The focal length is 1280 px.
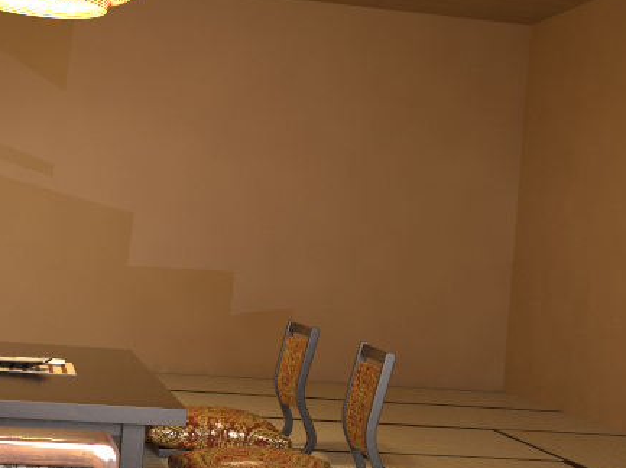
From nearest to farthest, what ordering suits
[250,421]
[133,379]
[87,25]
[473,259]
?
[133,379] → [250,421] → [87,25] → [473,259]

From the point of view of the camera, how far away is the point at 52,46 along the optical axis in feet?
26.6

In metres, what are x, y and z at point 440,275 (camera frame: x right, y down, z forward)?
(0.85, 0.28, 8.67)

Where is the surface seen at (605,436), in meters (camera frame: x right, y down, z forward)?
(1.52, 1.06, 6.75)

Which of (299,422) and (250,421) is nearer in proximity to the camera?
(250,421)

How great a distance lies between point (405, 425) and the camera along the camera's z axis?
6.55m

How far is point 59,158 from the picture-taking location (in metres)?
8.11

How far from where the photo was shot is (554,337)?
8.02m

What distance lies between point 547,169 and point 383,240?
115cm

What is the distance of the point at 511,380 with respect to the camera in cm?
865

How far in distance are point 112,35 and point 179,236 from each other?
1356 millimetres

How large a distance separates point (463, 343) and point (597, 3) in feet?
7.88

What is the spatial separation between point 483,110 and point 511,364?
172 centimetres

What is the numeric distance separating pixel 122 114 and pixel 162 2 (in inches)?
30.4

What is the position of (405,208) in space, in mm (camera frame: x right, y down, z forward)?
(616, -167, 8624)

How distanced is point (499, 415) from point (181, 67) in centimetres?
300

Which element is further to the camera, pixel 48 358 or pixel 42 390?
pixel 48 358

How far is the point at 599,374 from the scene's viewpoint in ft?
24.2

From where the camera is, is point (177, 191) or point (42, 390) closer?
point (42, 390)

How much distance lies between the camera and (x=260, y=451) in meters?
4.26

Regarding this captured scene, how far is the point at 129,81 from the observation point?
8.21 metres

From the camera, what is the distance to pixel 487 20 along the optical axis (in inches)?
345

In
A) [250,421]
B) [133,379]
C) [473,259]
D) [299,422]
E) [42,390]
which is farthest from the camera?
[473,259]
